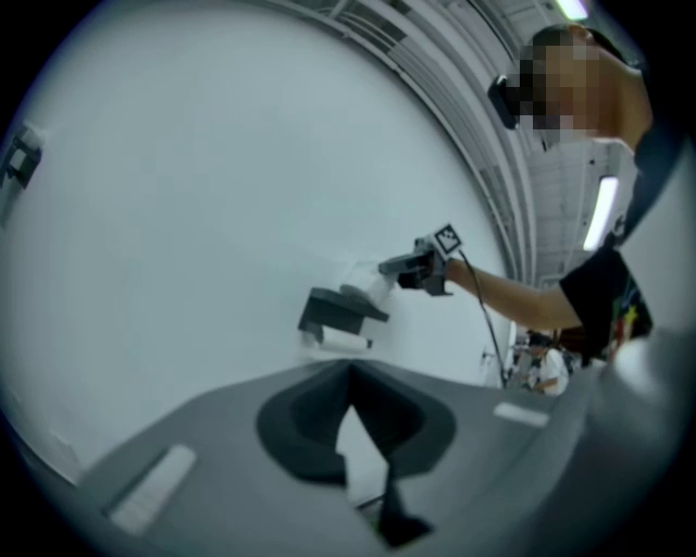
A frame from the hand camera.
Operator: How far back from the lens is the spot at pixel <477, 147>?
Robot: 37.4 in.
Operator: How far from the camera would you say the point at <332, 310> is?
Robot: 15.1 in.
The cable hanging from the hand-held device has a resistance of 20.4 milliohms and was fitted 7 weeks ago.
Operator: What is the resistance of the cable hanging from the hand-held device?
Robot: 20.4 milliohms
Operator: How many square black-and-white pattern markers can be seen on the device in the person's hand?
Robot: One
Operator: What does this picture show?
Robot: A fisheye view from a gripper shows a person in dark clothing using a hand-held device with a square marker near a dark object on a large pale surface.
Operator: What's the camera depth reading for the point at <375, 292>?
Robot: 13.2 in.
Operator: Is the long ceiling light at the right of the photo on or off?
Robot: On
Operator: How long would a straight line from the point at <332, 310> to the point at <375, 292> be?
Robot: 4.6 in.
